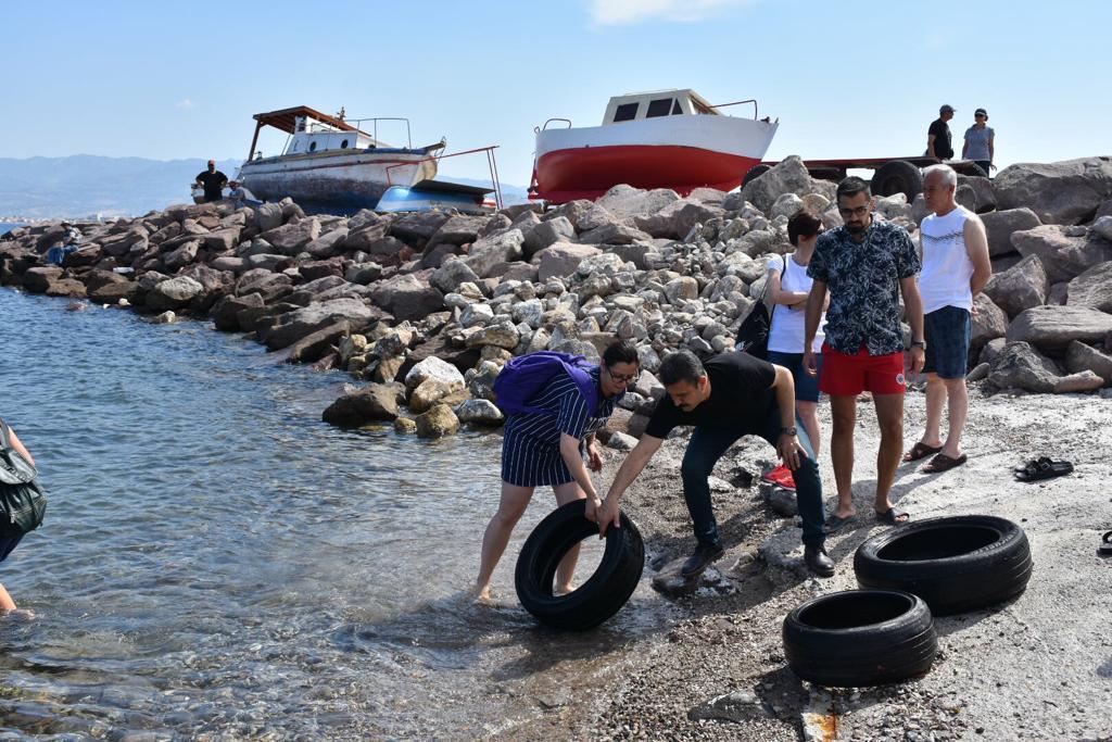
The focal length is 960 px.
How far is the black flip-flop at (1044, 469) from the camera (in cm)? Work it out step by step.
Edges: (1013, 474), (1072, 463)
Actual size ~ 39.4 cm
Size in the image = sqrt((1072 - 1013)**2 + (474 - 463)**2) = 60 px
Distance = focal length * actual size / size in the image = 960 * 39.4 / 60 = 630.4 cm
